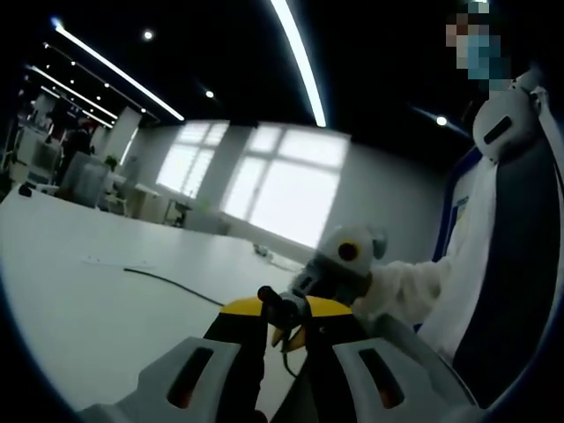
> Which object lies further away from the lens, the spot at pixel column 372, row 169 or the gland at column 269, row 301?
The spot at pixel column 372, row 169
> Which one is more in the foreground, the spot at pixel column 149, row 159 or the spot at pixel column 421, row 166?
The spot at pixel column 421, row 166
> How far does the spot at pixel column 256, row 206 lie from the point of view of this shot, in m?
Approx. 2.72 meters
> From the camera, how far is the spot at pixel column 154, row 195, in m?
Approx. 2.64 meters
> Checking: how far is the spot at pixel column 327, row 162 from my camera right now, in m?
Approx. 2.54 meters
